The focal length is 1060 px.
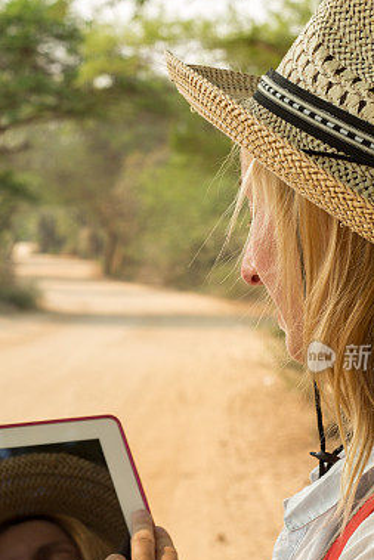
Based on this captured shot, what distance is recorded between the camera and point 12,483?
157 centimetres

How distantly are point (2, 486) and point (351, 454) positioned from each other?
575 mm

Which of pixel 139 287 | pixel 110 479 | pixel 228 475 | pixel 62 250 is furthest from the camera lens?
pixel 62 250

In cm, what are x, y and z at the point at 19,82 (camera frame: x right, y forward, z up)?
(-405, 2585, 478)

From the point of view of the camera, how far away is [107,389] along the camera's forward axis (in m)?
10.5

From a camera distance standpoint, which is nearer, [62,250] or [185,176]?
[185,176]

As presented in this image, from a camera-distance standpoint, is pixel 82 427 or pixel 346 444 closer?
pixel 346 444

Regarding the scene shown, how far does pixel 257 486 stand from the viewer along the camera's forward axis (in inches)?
267

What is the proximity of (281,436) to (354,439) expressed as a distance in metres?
7.14

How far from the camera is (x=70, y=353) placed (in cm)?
1390

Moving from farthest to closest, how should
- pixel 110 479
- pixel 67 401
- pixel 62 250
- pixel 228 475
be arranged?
pixel 62 250 > pixel 67 401 > pixel 228 475 > pixel 110 479

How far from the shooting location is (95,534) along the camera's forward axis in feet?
5.00

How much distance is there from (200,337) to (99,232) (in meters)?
31.6

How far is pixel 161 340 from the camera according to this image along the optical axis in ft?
53.8

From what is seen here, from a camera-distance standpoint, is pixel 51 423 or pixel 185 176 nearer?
pixel 51 423

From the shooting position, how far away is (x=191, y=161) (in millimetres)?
21575

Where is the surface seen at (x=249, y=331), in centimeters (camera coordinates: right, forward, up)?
(108, 1841, -90)

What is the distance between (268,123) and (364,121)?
0.42ft

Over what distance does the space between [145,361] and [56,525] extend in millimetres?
11756

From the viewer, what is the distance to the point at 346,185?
47.8 inches

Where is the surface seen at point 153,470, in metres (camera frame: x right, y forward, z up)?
(-0.23, 7.14, -1.30)

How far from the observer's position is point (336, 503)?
4.45 ft

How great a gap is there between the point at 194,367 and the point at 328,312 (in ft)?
38.1
